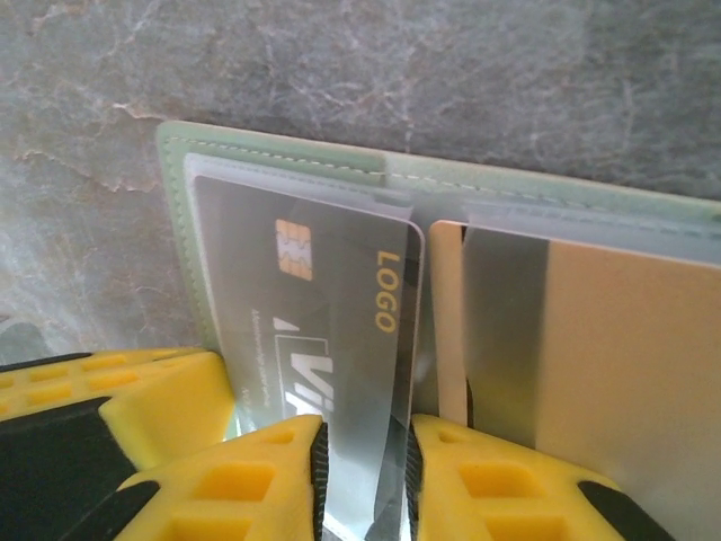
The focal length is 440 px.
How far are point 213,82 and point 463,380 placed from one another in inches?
2.95

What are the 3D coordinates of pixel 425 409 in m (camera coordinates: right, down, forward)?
(0.012, 0.027, 0.084)

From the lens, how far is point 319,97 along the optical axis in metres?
0.077

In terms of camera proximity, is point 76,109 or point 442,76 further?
point 76,109

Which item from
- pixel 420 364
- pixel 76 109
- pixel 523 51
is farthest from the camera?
pixel 76 109

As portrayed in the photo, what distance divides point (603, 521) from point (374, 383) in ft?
0.141

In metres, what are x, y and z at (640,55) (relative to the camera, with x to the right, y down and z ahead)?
(0.032, -0.025, 0.051)

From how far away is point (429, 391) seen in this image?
81 mm

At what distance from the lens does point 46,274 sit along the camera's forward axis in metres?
0.176

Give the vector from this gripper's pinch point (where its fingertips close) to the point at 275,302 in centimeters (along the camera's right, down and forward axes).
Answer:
(-1.9, -2.8, 0.1)

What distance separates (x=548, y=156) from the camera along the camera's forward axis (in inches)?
2.40

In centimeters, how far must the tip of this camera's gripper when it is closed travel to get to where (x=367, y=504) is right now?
2.4

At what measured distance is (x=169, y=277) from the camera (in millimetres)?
127

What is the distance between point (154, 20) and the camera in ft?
0.296

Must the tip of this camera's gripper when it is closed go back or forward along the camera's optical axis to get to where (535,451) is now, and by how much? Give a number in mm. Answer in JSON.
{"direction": "back", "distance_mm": 21}

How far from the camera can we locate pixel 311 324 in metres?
0.089

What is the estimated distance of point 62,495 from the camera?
0.266 ft

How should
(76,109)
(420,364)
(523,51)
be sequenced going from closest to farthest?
(523,51) < (420,364) < (76,109)

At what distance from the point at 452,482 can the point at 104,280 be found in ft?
0.448

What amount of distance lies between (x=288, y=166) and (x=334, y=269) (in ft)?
0.072

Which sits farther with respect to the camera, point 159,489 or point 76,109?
point 76,109

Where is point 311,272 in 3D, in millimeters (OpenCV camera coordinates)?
(-10, 1, 84)

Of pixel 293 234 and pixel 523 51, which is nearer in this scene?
pixel 523 51

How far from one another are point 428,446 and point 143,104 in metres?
0.097

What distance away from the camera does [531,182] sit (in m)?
0.063

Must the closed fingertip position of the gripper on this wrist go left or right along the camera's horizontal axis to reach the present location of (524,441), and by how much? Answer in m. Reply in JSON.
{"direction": "right", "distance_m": 0.026}

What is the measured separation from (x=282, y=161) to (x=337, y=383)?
0.152 feet
